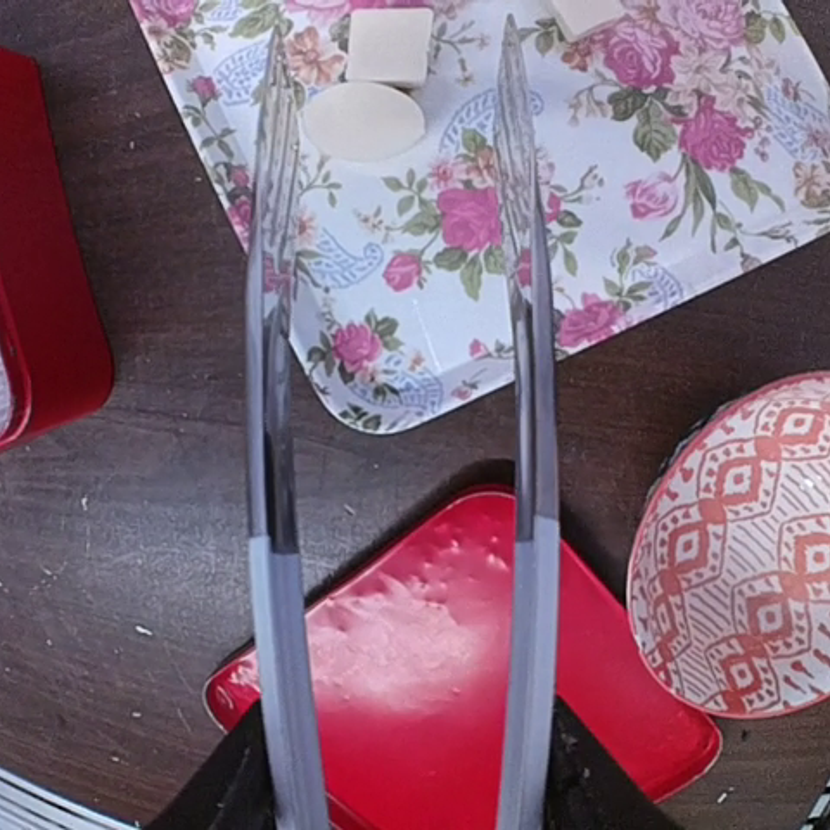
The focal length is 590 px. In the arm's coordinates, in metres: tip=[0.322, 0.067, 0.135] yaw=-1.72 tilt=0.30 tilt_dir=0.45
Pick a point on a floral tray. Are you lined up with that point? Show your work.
Floral tray: at (699, 154)
Spot straight below the gripper: (463, 503)
Offset right in the image ≈ 0.084 m
Offset up in the image ≈ 0.125 m
Image right, in the arm's axes = (cos(yaw), sin(yaw)) = (cos(-1.72), sin(-1.72)) = (-0.149, -0.989)
Image up, in the arm's axes = (-sin(yaw), cos(yaw)) = (0.989, -0.149)
Move = offset right × image right + offset up × image up = 0.084 × (-0.149, -0.989) + 0.125 × (0.989, -0.149) = (0.111, -0.102) m
Target = tip + move = (0.322, 0.067) + (0.111, -0.102) = (0.433, -0.035) m
Distance to move = √(0.111² + (-0.102)²) = 0.151 m
Lined up (within 0.02 m)? 0.151 ≥ 0.02, so no
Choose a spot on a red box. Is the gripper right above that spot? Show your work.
Red box: at (47, 320)
Spot straight below the gripper: (463, 503)
Offset right in the image ≈ -0.151 m
Offset up in the image ≈ 0.072 m
Image right, in the arm's axes = (cos(yaw), sin(yaw)) = (cos(-1.72), sin(-1.72)) = (-0.149, -0.989)
Image up, in the arm's axes = (-sin(yaw), cos(yaw)) = (0.989, -0.149)
Move = offset right × image right + offset up × image up = -0.151 × (-0.149, -0.989) + 0.072 × (0.989, -0.149) = (0.094, 0.139) m
Target = tip + move = (0.322, 0.067) + (0.094, 0.139) = (0.416, 0.206) m
Distance to move = √(0.094² + 0.139²) = 0.168 m
Lined up (within 0.02 m)? 0.168 ≥ 0.02, so no
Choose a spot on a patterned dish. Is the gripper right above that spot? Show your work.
Patterned dish: at (789, 545)
Spot straight below the gripper: (463, 503)
Offset right in the image ≈ 0.127 m
Offset up in the image ≈ -0.015 m
Image right, in the arm's axes = (cos(yaw), sin(yaw)) = (cos(-1.72), sin(-1.72)) = (-0.149, -0.989)
Image up, in the arm's axes = (-sin(yaw), cos(yaw)) = (0.989, -0.149)
Move = offset right × image right + offset up × image up = 0.127 × (-0.149, -0.989) + (-0.015) × (0.989, -0.149) = (-0.034, -0.123) m
Target = tip + move = (0.322, 0.067) + (-0.034, -0.123) = (0.288, -0.056) m
Distance to move = √((-0.034)² + (-0.123)²) = 0.128 m
Lined up (within 0.02 m)? 0.128 ≥ 0.02, so no
